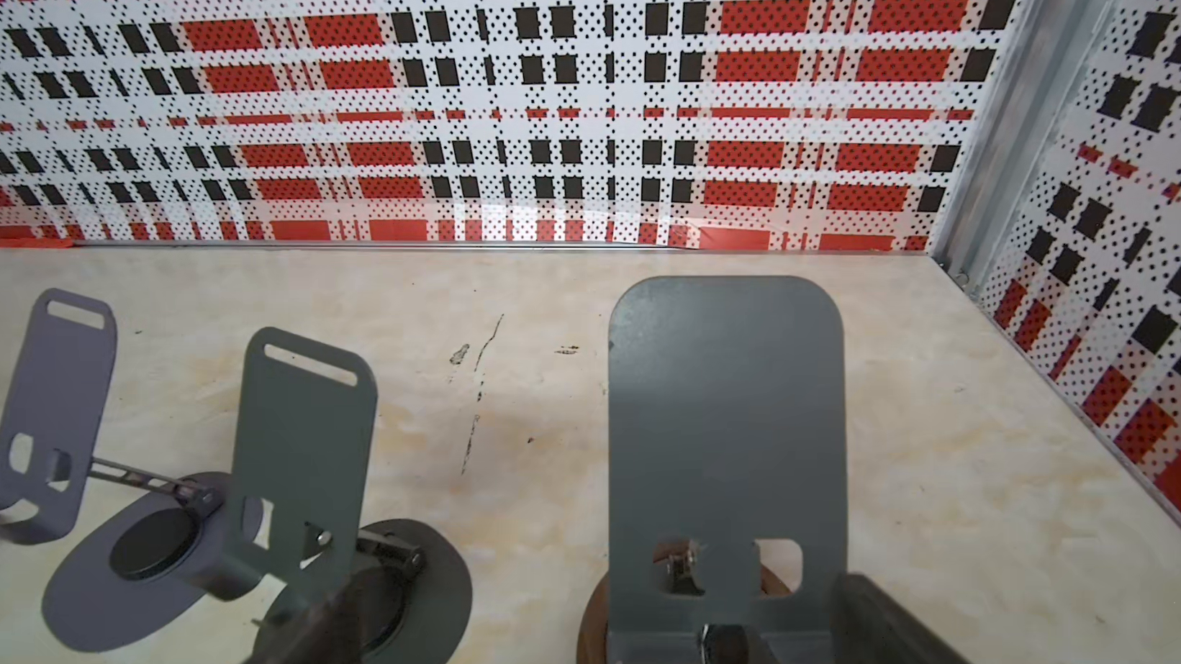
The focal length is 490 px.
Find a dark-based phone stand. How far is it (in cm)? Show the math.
Location: (714, 452)
Endpoints: (609, 521), (846, 542)
Apparent size = sqrt((846 - 609)^2 + (542 - 521)^2) = 238 px
Physical size: about 6.6 cm
Depth = focal length * physical size / apparent size = 490 * 6.6 / 238 = 13.6 cm
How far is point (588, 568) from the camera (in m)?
0.22
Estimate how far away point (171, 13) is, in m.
0.43
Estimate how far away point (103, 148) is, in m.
0.51
